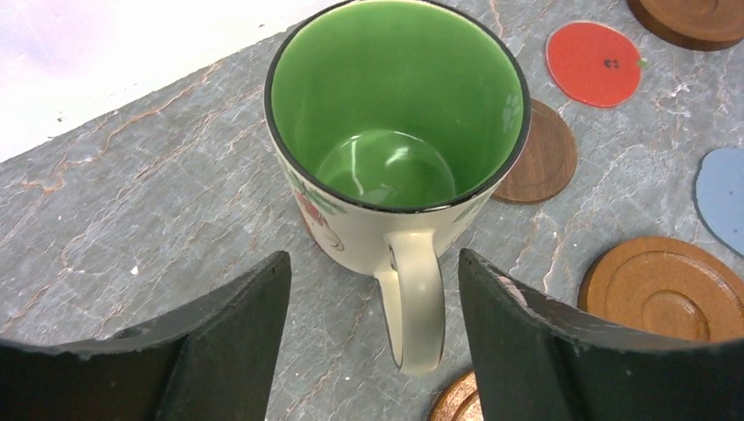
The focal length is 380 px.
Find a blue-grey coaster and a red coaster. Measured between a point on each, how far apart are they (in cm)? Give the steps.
Blue-grey coaster: at (719, 186), depth ≈ 26.8 cm
Red coaster: at (592, 56), depth ≈ 30.9 cm
Offset in the image plane ≈ 12.9 cm
Depth offset = 30.9 − 26.8 = 4.1 cm
Straight-line distance = √(offset in the image plane² + depth offset²) = √(12.9² + 4.1²) = 13.5 cm
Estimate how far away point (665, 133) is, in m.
0.286
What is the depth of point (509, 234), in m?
0.252
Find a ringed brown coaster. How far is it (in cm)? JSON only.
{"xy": [540, 174], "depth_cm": 26.2}
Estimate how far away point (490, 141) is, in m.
0.164
